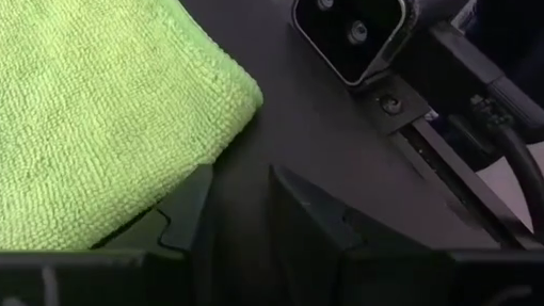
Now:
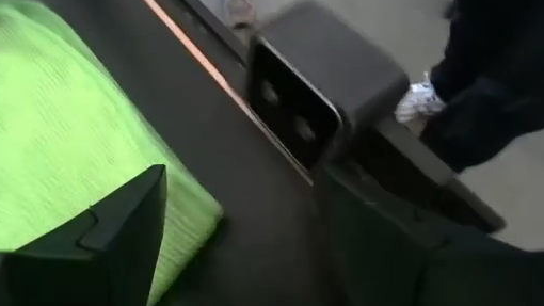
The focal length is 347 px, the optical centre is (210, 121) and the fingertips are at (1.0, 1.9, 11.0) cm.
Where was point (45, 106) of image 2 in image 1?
out of view
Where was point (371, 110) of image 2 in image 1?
[433, 7]
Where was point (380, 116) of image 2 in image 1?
[437, 18]
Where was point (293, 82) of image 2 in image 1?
out of view
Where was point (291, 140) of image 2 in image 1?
[337, 50]
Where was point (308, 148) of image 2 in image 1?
[356, 55]
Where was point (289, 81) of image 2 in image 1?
out of view
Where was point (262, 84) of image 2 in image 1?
out of view
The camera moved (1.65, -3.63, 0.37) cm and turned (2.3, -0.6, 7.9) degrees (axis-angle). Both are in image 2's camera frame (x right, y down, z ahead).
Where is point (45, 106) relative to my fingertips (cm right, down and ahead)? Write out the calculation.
Match in image 1: out of view, so can't triangulate
Depth ≈ 16.3 cm
Right of the camera = (x - centre x) × depth / focal length = (45 - 210) × 16.3 / 347 = -7.8 cm
Down from the camera = (y - centre y) × depth / focal length = (106 - 121) × 16.3 / 347 = -0.7 cm
Offset = (right, down, depth) - fingertips = (-7.8, -0.7, 16.3) - (1.0, 1.9, 11.0) = (-8.8, -2.6, 5.3) cm
Between the fingers? no
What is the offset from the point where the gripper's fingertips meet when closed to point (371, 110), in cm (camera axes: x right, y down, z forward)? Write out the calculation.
Match in image 1: (433, 7)
Lens distortion: small
With the camera's turn undone = (433, 7) rotated by (-2.3, 0.6, -7.9) degrees = (418, -8)
Shift in y = -8 - 110 = -118 px
Pixels from centre = -8 - 121 = -129 px
Depth = (focal length × move down - pixels from centre × move ahead) / shift = (347 × (-3.63) - (-129) × 0.37) / (-118) = (-1259.61 - (-47.73)) / (-118) = -1211.88 / (-118) = 10.3 cm
Right of the camera = (x - centre x) × depth / focal length = (371 - 210) × 10.3 / 347 = 4.8 cm
Down from the camera = (y - centre y) × depth / focal length = (110 - 121) × 10.3 / 347 = -0.3 cm
Offset = (right, down, depth) - fingertips = (4.8, -0.3, 10.3) - (1.0, 1.9, 11.0) = (3.8, -2.2, -0.7) cm
Between the fingers? no
